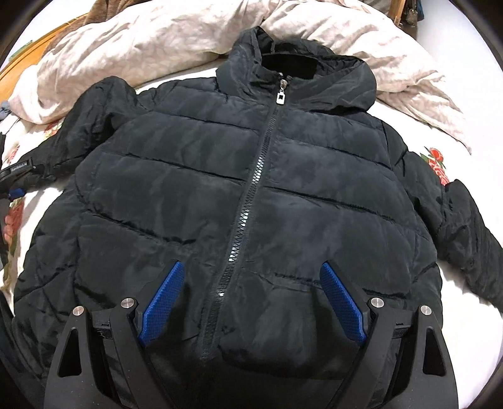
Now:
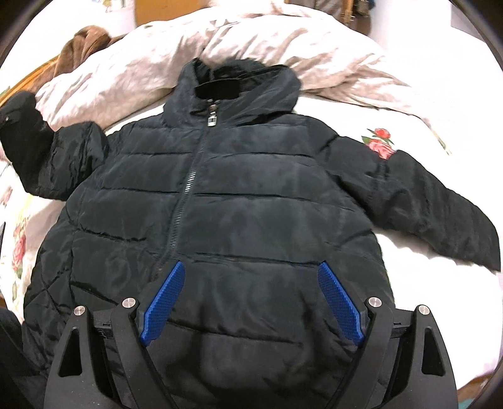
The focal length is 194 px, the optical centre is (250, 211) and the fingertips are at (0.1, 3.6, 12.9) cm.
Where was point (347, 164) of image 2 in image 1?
[422, 185]
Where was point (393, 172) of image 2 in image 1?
[454, 203]
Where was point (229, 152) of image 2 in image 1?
[304, 140]
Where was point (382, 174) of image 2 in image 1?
[446, 203]
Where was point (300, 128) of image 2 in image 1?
[377, 132]
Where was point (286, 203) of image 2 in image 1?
[370, 219]
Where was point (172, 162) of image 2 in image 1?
[231, 137]
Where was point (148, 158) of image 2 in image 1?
[197, 125]
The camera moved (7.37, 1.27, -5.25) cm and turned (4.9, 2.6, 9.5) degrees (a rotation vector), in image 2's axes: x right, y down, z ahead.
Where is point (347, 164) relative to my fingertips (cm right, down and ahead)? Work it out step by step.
Match in image 1: (422, 185)
Lens distortion: too large to triangulate
Estimated depth ≈ 24.5 cm
Right of the camera ≈ 13.7 cm
Down from the camera ≈ -6.7 cm
Offset = (right, down, depth) - fingertips = (13.7, -6.7, 24.5) - (0.1, 3.6, 12.9) = (13.6, -10.3, 11.6) cm
Is that point where the fingertips would close? no
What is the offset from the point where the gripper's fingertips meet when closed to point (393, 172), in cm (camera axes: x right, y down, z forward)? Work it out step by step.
Match in image 1: (454, 203)
Lens distortion: too large to triangulate
Estimated depth ≈ 22.3 cm
Right of the camera ≈ 20.9 cm
Down from the camera ≈ -5.7 cm
Offset = (right, down, depth) - fingertips = (20.9, -5.7, 22.3) - (0.1, 3.6, 12.9) = (20.8, -9.3, 9.4) cm
Is that point where the fingertips would close? no
